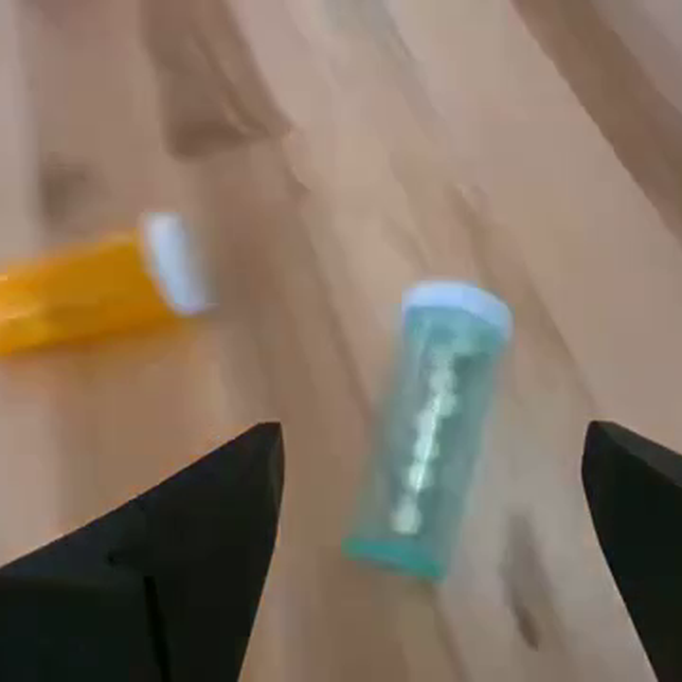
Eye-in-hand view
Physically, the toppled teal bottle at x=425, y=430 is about 0.076 m in length.
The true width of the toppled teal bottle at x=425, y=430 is 0.025 m.
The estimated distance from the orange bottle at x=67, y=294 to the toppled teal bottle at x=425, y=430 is 0.096 m.
